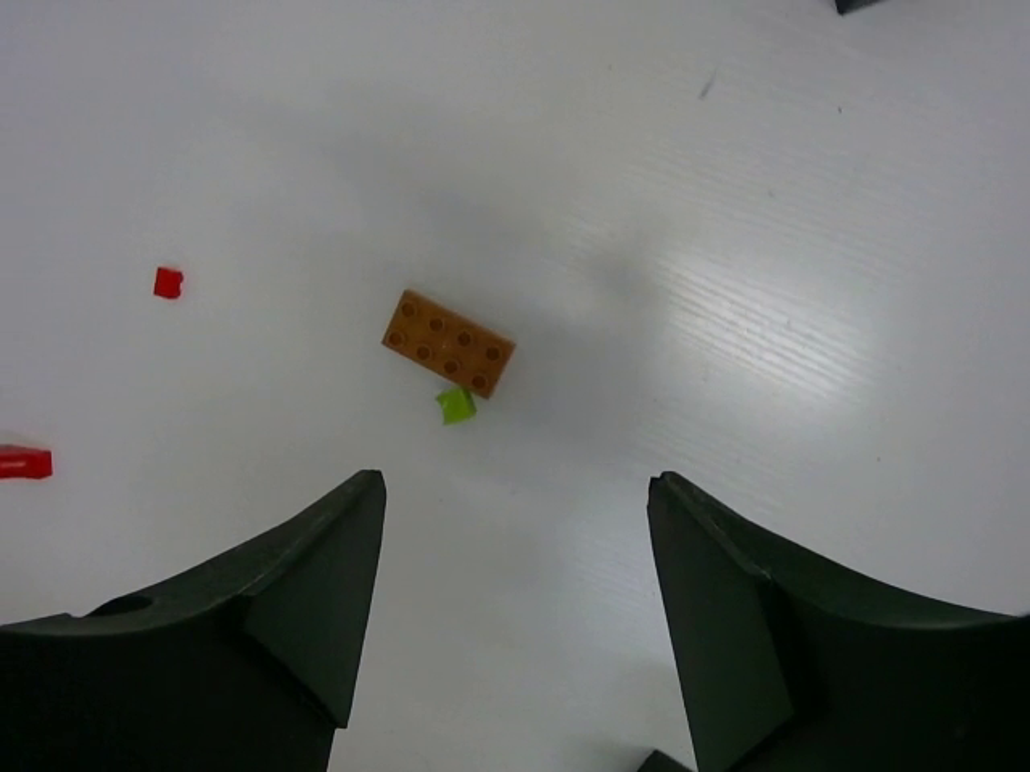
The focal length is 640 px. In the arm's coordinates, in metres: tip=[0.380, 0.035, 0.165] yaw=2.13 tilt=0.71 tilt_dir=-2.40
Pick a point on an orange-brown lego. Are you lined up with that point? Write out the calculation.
Orange-brown lego: pixel (427, 333)
Where the gripper would land if it went straight down: (573, 378)
Gap right in the picture ≈ -0.074 m
Gap up in the picture ≈ 0.023 m
Picture right, in the arm's axes = (cos(yaw), sin(yaw)) = (cos(2.13), sin(2.13)) = (-0.531, 0.848)
Picture up, in the arm's axes = (-sin(yaw), cos(yaw)) = (-0.848, -0.531)
Move = gap right × picture right + gap up × picture up = -0.074 × (-0.531, 0.848) + 0.023 × (-0.848, -0.531) = (0.020, -0.075) m
New position = tip + move = (0.380, 0.035) + (0.020, -0.075) = (0.400, -0.040) m
Distance to move = √(0.020² + (-0.075)²) = 0.078 m
Lined up (within 0.02 m)? 0.078 ≥ 0.02, so no
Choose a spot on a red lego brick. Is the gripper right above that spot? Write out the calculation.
Red lego brick: pixel (20, 462)
Where the gripper would land if it went straight down: (573, 378)
Gap right in the picture ≈ -0.330 m
Gap up in the picture ≈ -0.054 m
Picture right, in the arm's axes = (cos(yaw), sin(yaw)) = (cos(2.13), sin(2.13)) = (-0.531, 0.848)
Picture up, in the arm's axes = (-sin(yaw), cos(yaw)) = (-0.848, -0.531)
Move = gap right × picture right + gap up × picture up = -0.330 × (-0.531, 0.848) + (-0.054) × (-0.848, -0.531) = (0.221, -0.251) m
New position = tip + move = (0.380, 0.035) + (0.221, -0.251) = (0.601, -0.216) m
Distance to move = √(0.221² + (-0.251)²) = 0.334 m
Lined up (within 0.02 m)? 0.334 ≥ 0.02, so no
